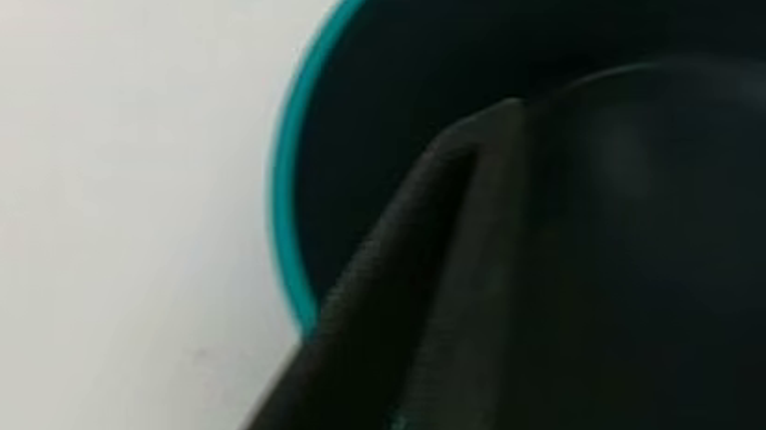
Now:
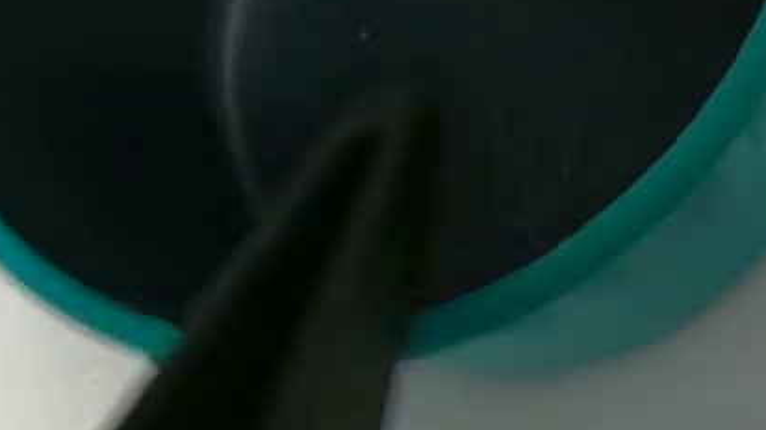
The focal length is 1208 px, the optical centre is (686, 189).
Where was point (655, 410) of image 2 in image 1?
out of view
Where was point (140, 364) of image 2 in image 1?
out of view
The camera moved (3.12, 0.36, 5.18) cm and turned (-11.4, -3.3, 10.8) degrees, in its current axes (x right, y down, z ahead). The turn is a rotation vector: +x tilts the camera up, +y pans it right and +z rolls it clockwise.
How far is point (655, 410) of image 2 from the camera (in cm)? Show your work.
Match in image 1: out of view, so can't triangulate
Estimated depth ≈ 17.8 cm
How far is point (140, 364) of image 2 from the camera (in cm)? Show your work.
Match in image 1: out of view, so can't triangulate
Estimated depth ≈ 19.8 cm
